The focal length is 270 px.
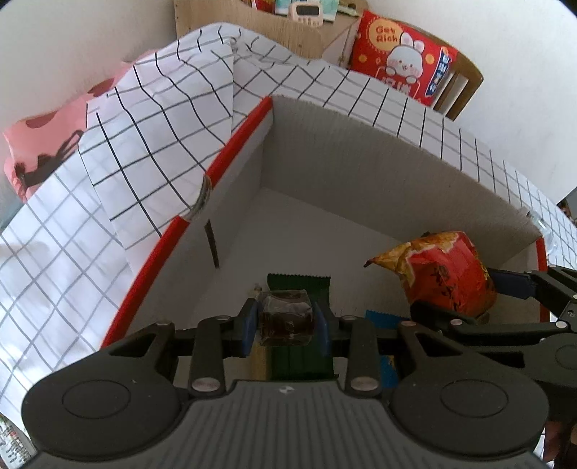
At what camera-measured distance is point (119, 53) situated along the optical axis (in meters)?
0.352

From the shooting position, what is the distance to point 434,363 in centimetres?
6.3

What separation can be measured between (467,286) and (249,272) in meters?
0.173

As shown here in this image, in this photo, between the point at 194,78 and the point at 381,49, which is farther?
the point at 381,49

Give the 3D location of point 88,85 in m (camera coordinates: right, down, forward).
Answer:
(-0.359, -0.282, 0.330)

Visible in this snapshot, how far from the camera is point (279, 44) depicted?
0.409 m

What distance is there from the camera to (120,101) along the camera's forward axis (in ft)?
0.924

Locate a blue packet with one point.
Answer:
[382, 319]

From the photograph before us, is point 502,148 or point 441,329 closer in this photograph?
point 441,329

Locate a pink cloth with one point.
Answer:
(43, 144)

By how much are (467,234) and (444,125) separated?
0.941 ft

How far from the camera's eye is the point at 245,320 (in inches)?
4.08

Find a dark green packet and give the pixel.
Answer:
(299, 285)

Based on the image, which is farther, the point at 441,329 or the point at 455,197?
the point at 455,197

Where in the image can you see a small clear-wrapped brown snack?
(285, 319)

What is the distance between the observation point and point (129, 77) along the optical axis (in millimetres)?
294

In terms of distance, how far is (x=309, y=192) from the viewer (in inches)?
10.12

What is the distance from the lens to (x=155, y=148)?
0.889 feet

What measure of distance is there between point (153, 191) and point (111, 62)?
14.06 inches

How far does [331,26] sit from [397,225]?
1.772 feet

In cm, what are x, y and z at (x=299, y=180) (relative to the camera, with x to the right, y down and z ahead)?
(1.3, -5.6, 24.9)
